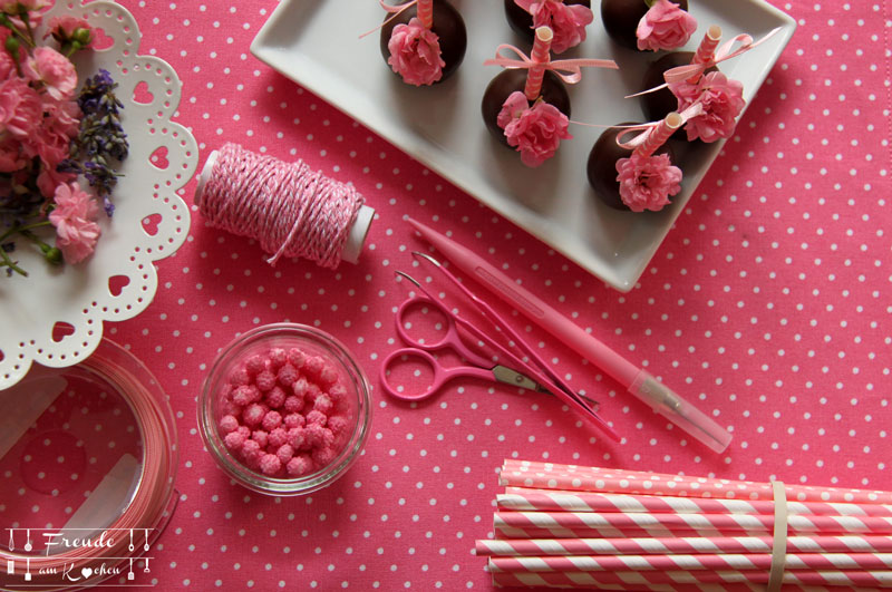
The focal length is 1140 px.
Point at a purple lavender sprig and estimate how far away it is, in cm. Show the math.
Location: (98, 137)
Endpoints: (100, 69), (106, 213)
Size in the image = sqrt((106 - 100)^2 + (213 - 69)^2) = 144 px
Physical size ≈ 4.6 cm
Depth = focal length * physical size / size in the image = 1140 * 4.6 / 144 = 36.4 cm
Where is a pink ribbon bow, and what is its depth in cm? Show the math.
Location: (554, 66)
Endpoints: (484, 61), (617, 69)
Size in the image = sqrt((617 - 484)^2 + (69 - 61)^2) = 133 px
Physical size ≈ 4.5 cm
Depth = focal length * physical size / size in the image = 1140 * 4.5 / 133 = 38.6 cm
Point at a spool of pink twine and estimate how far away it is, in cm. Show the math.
Location: (282, 205)
Endpoints: (202, 176), (365, 236)
Size in the image = sqrt((365 - 202)^2 + (236 - 176)^2) = 174 px
Physical size ≈ 6.1 cm
Depth = focal length * physical size / size in the image = 1140 * 6.1 / 174 = 40.0 cm
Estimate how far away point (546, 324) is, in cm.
41.6
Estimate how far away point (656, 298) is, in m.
0.43
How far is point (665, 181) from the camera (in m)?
0.39
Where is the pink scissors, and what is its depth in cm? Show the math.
Location: (443, 343)
Endpoints: (400, 337), (548, 390)
Size in the image = sqrt((548 - 400)^2 + (390 - 337)^2) = 157 px
Physical size ≈ 5.7 cm
Depth = focal length * physical size / size in the image = 1140 * 5.7 / 157 = 41.4 cm
